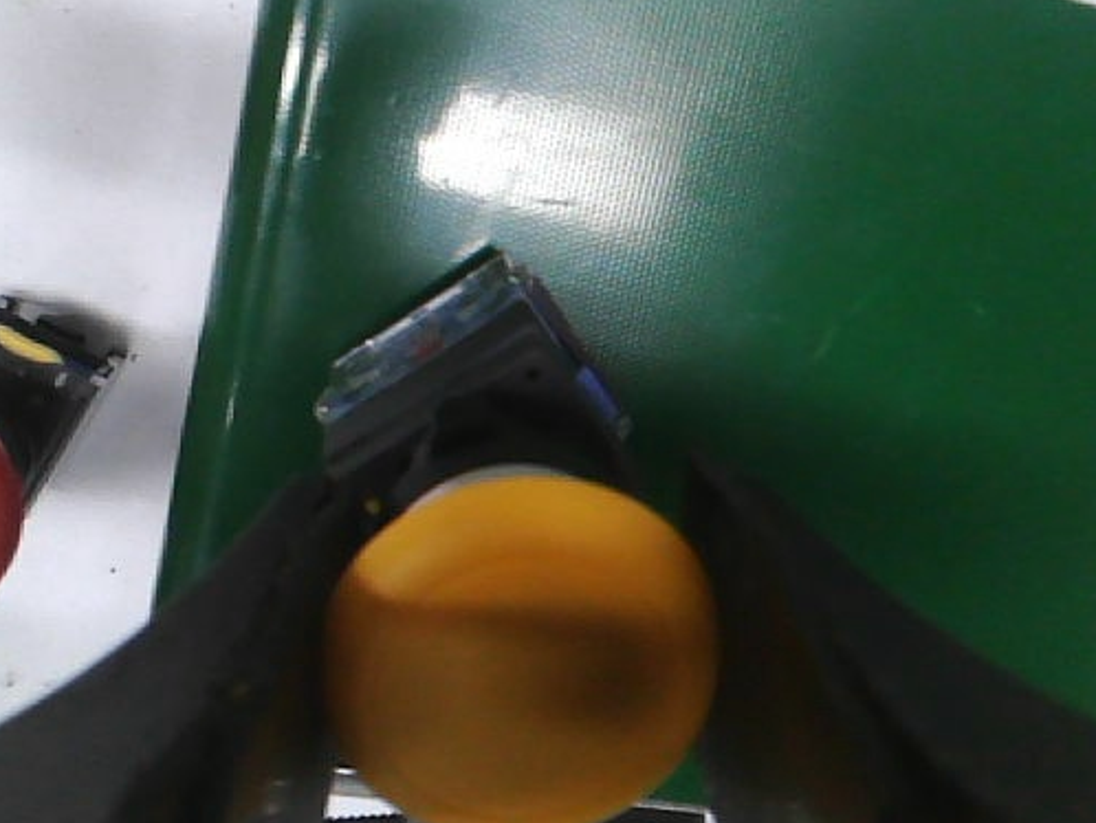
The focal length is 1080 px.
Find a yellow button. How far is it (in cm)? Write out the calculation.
Position in the image: (522, 639)
Opposite edges: (326, 657), (716, 657)
Apparent size = 716 - 326 = 390 px
True size ≈ 3.8 cm
Depth = focal length * true size / apparent size = 1080 * 3.8 / 390 = 10.5 cm
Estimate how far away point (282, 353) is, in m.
0.17
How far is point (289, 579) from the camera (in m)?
0.10
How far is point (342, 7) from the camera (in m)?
0.16
